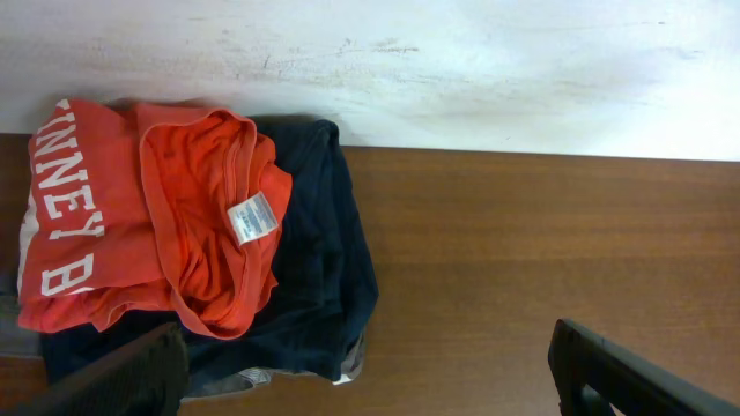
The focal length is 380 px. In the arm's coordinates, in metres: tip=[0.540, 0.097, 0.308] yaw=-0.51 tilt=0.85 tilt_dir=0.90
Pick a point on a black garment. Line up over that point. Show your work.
Black garment: at (298, 339)
Spot straight below the gripper: (318, 352)
Gap right in the image ≈ -0.018 m
Gap up in the image ≈ 0.011 m
Image right, in the arm's axes = (cos(yaw), sin(yaw)) = (cos(-0.51), sin(-0.51)) = (0.873, -0.488)
Image up, in the arm's axes = (-sin(yaw), cos(yaw)) = (0.488, 0.873)
Move = gap right × image right + gap up × image up = -0.018 × (0.873, -0.488) + 0.011 × (0.488, 0.873) = (-0.010, 0.018) m
New position = tip + move = (0.540, 0.097) + (-0.010, 0.018) = (0.530, 0.115) m
Distance to move = √((-0.010)² + 0.018²) = 0.021 m
Already lined up (within 0.02 m)? 0.021 ≥ 0.02, so no
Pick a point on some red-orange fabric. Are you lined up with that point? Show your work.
Red-orange fabric: at (176, 162)
Spot straight below the gripper: (318, 352)
Gap right in the image ≈ -0.131 m
Gap up in the image ≈ 0.150 m
Image right, in the arm's axes = (cos(yaw), sin(yaw)) = (cos(-0.51), sin(-0.51)) = (0.873, -0.488)
Image up, in the arm's axes = (-sin(yaw), cos(yaw)) = (0.488, 0.873)
Move = gap right × image right + gap up × image up = -0.131 × (0.873, -0.488) + 0.150 × (0.488, 0.873) = (-0.041, 0.195) m
New position = tip + move = (0.540, 0.097) + (-0.041, 0.195) = (0.499, 0.292) m
Distance to move = √((-0.041)² + 0.195²) = 0.199 m
Lined up (within 0.02 m)? 0.199 ≥ 0.02, so no
